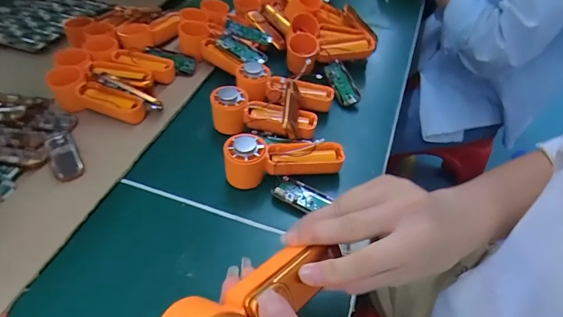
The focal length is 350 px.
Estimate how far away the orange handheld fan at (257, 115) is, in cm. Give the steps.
Edge pixels: (211, 110), (316, 115)
Real size ≈ 13.1 cm
Size in pixels = sqrt((316 - 211)^2 + (115 - 110)^2) = 105 px
Depth = focal length * real size / size in pixels = 350 * 13.1 / 105 = 43.7 cm
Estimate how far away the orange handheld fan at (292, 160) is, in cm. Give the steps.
Edge pixels: (224, 160), (344, 160)
Real size ≈ 13.3 cm
Size in pixels = 344 - 224 = 120 px
Depth = focal length * real size / size in pixels = 350 * 13.3 / 120 = 38.8 cm
